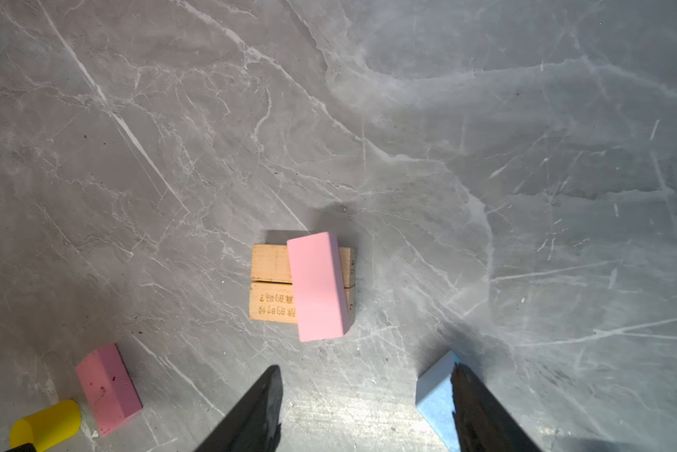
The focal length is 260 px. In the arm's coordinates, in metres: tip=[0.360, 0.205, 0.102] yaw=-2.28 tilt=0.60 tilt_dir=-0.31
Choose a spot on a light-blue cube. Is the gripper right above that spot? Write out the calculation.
Light-blue cube: pixel (435, 403)
Going straight down, the gripper lands at: (398, 318)
Gap right in the picture ≈ 0.023 m
Gap up in the picture ≈ -0.034 m
Picture right, in the arm's axes = (cos(yaw), sin(yaw)) = (cos(-2.28), sin(-2.28)) = (-0.651, -0.759)
Picture up, in the arm's axes = (-sin(yaw), cos(yaw)) = (0.759, -0.651)
Move = gap right × picture right + gap up × picture up = 0.023 × (-0.651, -0.759) + (-0.034) × (0.759, -0.651) = (-0.041, 0.005) m
Goal = tip + move = (0.360, 0.205) + (-0.041, 0.005) = (0.319, 0.210) m
Distance to move = √((-0.041)² + 0.005²) = 0.041 m
Lined up (within 0.02 m)? 0.041 ≥ 0.02, so no
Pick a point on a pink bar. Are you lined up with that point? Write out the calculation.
Pink bar: pixel (325, 321)
Going straight down, the gripper lands at: (398, 318)
Gap right in the picture ≈ -0.041 m
Gap up in the picture ≈ 0.003 m
Picture right, in the arm's axes = (cos(yaw), sin(yaw)) = (cos(-2.28), sin(-2.28)) = (-0.651, -0.759)
Picture up, in the arm's axes = (-sin(yaw), cos(yaw)) = (0.759, -0.651)
Move = gap right × picture right + gap up × picture up = -0.041 × (-0.651, -0.759) + 0.003 × (0.759, -0.651) = (0.029, 0.029) m
Goal = tip + move = (0.360, 0.205) + (0.029, 0.029) = (0.389, 0.234) m
Distance to move = √(0.029² + 0.029²) = 0.041 m
Lined up (within 0.02 m)? 0.041 ≥ 0.02, so no
